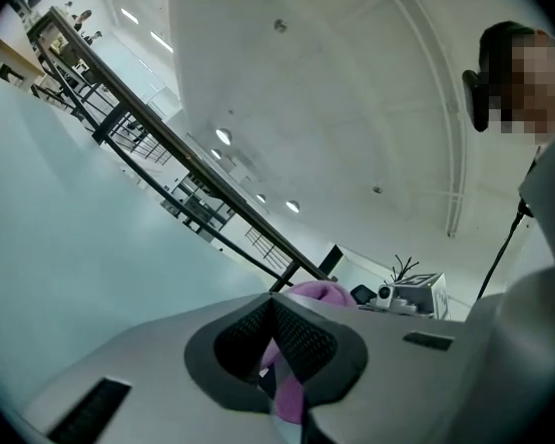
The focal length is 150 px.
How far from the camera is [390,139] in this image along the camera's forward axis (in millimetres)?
2114

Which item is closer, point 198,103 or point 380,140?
point 380,140

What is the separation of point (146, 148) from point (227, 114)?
9.557 ft

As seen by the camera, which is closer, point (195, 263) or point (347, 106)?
point (195, 263)

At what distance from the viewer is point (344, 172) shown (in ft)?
11.070

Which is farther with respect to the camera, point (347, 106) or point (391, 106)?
point (347, 106)

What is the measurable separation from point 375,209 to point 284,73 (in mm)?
3800

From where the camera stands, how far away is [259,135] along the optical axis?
12.965ft

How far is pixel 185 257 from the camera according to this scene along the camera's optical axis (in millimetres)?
409

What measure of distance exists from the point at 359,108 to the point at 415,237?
3421mm

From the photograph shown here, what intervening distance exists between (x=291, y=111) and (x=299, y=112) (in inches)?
7.67

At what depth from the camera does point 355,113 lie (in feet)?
7.026

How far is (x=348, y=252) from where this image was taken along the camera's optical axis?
553.4cm

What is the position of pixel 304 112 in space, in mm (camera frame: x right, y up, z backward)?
(564, 2267, -2697)

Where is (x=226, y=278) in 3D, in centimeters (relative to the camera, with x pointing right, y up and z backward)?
(-18.2, -20.5, -51.8)

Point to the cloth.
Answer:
[321,292]

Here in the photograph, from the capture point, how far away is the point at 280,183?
529.4 cm

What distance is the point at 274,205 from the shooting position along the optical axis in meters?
6.875
